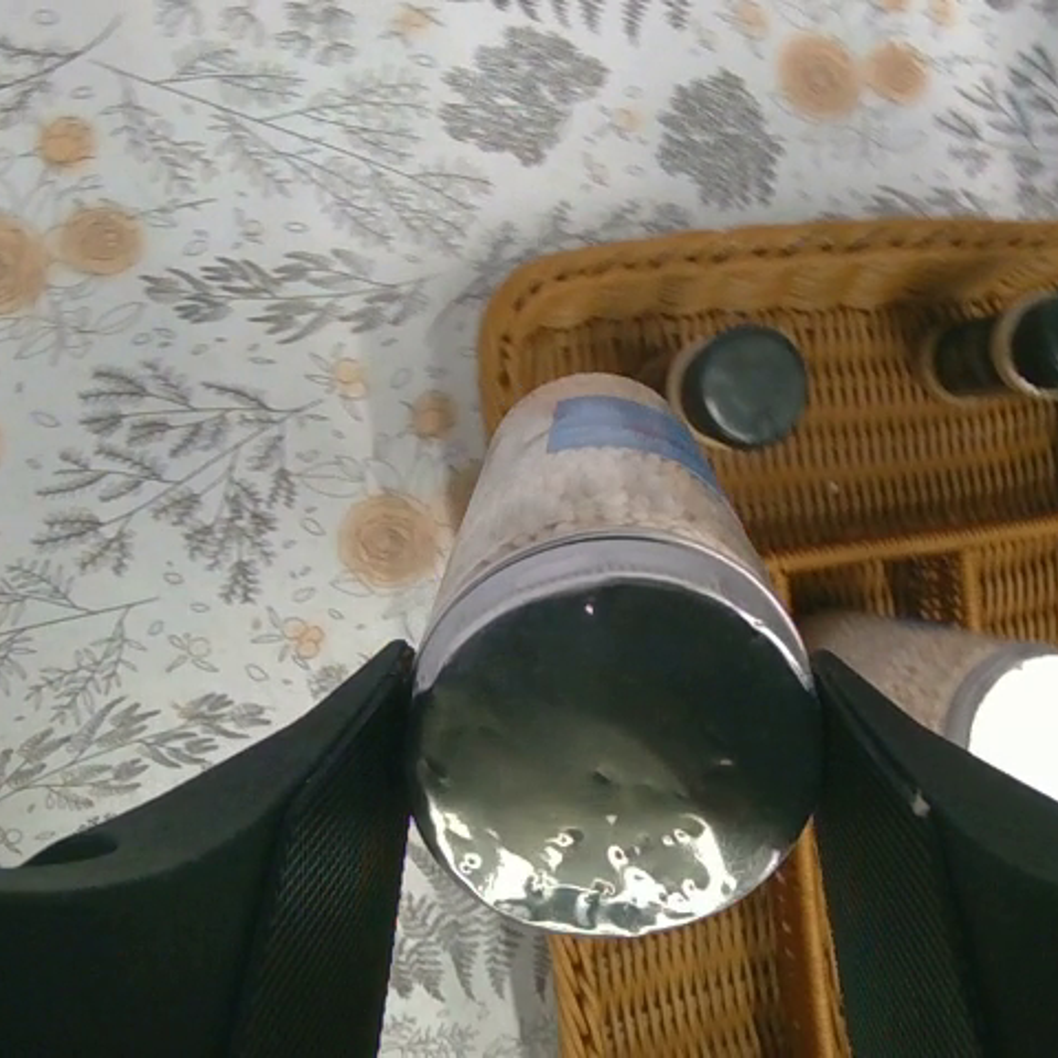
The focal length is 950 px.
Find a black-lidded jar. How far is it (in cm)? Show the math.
Pixel: (1052, 351)
Edges: (1019, 303), (1042, 397)
Span in pixels = sqrt((1042 - 1019)^2 + (397 - 303)^2) = 97 px
True span: about 3.6 cm
Depth = focal length * true span / span in pixels = 950 * 3.6 / 97 = 35.3 cm
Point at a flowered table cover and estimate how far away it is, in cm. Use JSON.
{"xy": [111, 241], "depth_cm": 36.8}
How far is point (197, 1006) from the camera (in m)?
0.065
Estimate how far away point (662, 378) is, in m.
0.404
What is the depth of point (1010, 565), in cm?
45.6
